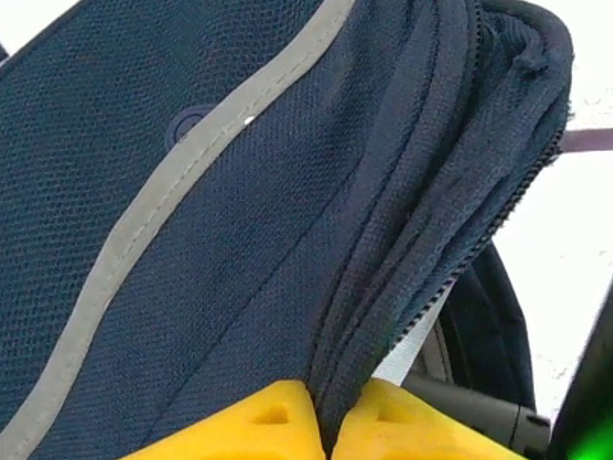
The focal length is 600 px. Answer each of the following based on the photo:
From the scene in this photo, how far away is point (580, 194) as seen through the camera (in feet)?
1.397

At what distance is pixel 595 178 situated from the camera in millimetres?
436

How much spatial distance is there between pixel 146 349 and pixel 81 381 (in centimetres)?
2.6

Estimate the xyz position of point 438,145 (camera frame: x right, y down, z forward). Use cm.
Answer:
(2.2, -1.4, 9.8)

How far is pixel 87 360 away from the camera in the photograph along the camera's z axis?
6.43 inches

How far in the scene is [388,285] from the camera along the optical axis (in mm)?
90

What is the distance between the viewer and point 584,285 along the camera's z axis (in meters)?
0.400

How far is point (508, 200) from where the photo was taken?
92mm

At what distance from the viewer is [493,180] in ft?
0.296

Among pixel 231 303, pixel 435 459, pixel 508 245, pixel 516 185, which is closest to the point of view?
pixel 435 459

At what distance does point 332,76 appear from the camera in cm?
13.7

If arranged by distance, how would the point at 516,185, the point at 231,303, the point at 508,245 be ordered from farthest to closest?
the point at 508,245, the point at 231,303, the point at 516,185

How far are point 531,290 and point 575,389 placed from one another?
293mm

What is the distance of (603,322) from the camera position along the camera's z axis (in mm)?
97

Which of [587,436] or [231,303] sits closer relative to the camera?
[587,436]

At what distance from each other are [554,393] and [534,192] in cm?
13.7

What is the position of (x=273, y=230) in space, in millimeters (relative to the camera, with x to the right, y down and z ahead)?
(-8, 0, 136)

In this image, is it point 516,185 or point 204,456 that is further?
point 516,185

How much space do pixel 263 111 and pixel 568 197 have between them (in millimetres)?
339

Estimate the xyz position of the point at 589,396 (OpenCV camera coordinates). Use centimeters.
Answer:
(4.9, 2.9, 10.0)

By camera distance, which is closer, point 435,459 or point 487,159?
point 435,459

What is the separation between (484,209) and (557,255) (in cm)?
34.1

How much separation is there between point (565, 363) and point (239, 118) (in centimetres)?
31.0
